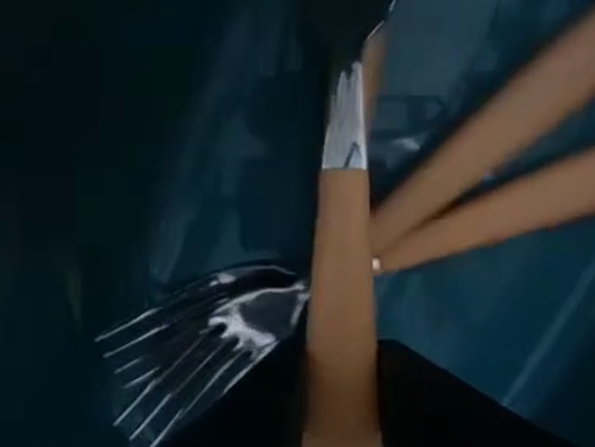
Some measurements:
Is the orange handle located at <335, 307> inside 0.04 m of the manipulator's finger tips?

Yes

